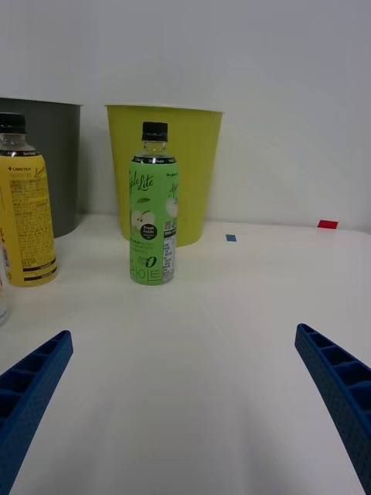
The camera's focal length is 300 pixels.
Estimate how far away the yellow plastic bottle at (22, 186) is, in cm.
35.9
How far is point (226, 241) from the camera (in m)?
0.591
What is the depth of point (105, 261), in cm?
47.7
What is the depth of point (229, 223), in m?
0.697
